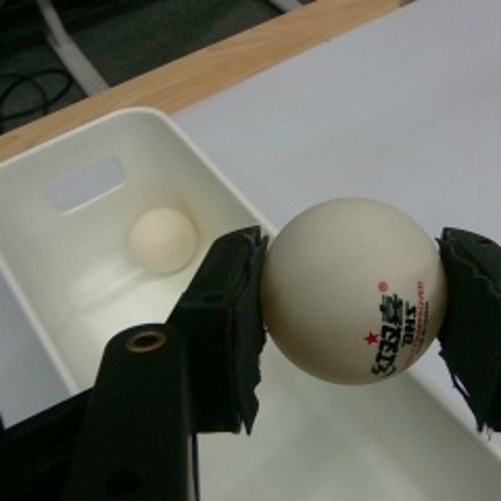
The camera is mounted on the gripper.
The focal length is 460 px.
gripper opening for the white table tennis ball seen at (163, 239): 4 cm
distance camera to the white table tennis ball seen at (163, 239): 27 cm
